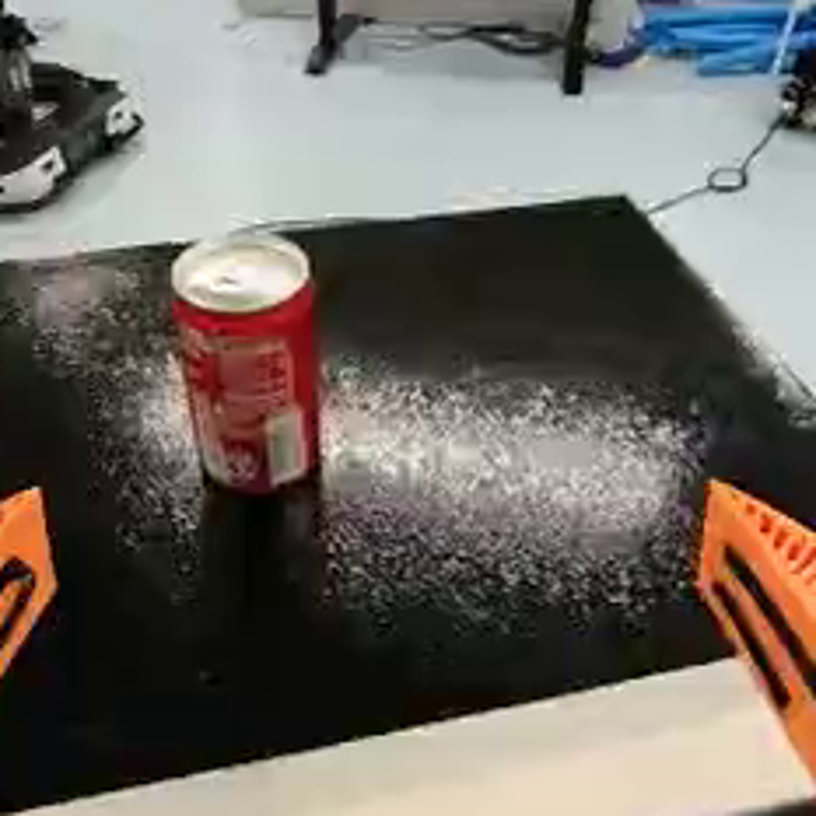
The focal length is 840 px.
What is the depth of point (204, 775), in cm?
27.6
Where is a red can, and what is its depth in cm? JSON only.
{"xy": [246, 372], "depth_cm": 33.1}
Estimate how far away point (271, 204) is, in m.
2.174
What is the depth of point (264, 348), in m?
0.325
